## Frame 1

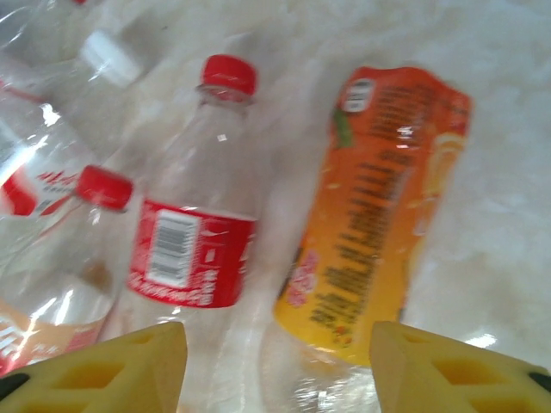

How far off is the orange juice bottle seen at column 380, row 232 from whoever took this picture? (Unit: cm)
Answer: 13.8 cm.
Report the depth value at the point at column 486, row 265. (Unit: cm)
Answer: 18.2 cm.
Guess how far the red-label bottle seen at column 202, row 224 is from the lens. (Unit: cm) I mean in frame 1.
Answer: 15.7 cm.
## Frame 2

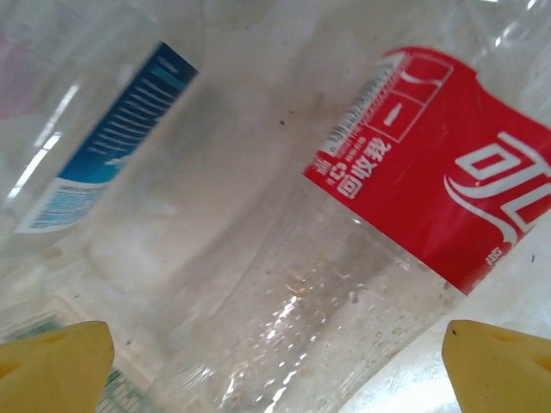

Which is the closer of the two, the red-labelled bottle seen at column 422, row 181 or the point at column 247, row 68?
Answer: The red-labelled bottle seen at column 422, row 181.
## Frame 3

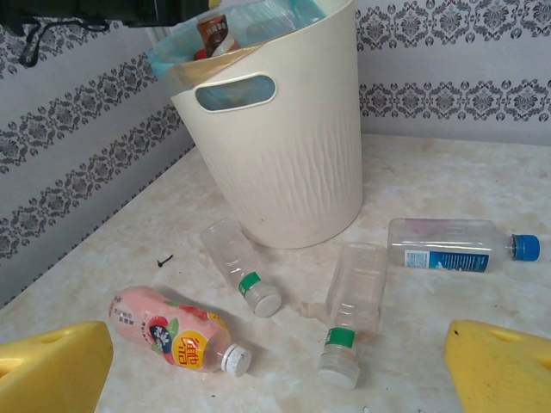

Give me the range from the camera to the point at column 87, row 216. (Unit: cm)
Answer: 75.4 cm.
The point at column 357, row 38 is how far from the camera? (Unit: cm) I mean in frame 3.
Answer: 61.1 cm.
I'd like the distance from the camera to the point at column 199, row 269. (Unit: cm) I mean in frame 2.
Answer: 16.0 cm.
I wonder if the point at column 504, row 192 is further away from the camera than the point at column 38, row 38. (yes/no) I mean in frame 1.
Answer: No.
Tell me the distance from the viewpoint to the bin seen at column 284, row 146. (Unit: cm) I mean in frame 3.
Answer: 38.2 cm.
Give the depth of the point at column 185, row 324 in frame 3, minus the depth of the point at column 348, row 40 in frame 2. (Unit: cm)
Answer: 24.3 cm.
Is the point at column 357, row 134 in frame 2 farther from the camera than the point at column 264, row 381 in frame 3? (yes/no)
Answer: No.
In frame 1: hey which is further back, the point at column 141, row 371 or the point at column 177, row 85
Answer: The point at column 177, row 85.
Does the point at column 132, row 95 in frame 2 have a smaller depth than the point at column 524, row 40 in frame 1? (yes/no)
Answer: Yes.
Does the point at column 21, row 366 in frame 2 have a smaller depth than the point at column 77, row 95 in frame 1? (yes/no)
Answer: Yes.
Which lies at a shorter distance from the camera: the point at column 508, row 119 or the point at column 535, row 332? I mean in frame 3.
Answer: The point at column 535, row 332.
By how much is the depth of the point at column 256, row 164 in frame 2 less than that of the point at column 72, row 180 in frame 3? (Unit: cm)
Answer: 56.3 cm.
